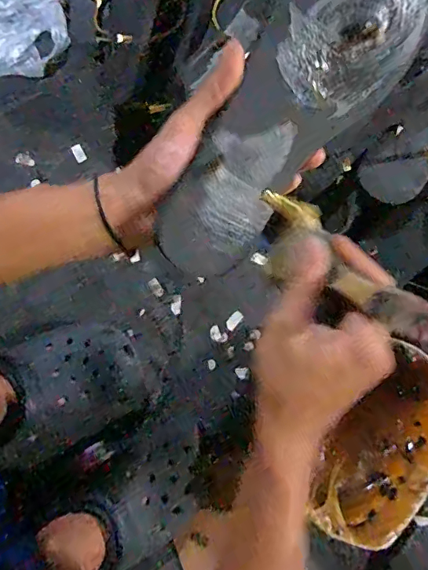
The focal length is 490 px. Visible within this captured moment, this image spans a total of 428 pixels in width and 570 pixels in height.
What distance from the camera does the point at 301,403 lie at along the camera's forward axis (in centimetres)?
31.7

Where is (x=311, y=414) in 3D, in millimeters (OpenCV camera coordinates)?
(62, 79, 316)

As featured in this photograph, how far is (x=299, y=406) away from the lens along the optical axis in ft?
1.039

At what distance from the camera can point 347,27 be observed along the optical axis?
0.963 feet

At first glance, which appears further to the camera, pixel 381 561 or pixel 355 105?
pixel 381 561

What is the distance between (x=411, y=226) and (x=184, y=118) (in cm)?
31.3

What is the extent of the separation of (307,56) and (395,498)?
0.440 metres

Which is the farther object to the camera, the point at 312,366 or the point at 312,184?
the point at 312,184

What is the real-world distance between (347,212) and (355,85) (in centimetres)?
20.6

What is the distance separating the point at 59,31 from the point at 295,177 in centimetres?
46.8

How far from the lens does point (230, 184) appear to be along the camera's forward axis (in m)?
0.318

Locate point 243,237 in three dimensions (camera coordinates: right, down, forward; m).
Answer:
(0.021, -0.034, 0.334)

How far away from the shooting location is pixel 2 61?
2.010ft

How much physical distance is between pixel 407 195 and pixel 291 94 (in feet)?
0.816

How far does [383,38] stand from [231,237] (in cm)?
16.9

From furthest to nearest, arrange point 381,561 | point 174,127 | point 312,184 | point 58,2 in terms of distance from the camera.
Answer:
point 58,2, point 381,561, point 312,184, point 174,127

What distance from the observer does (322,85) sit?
1.006 feet

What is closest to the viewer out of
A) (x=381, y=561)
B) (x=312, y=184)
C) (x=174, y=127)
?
(x=174, y=127)

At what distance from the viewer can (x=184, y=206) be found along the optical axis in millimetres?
320

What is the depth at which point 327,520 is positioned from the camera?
48.6 centimetres

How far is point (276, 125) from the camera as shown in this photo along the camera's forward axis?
1.015 feet

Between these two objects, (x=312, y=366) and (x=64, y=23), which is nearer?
(x=312, y=366)

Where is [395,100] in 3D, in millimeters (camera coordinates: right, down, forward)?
(181, -184, 456)
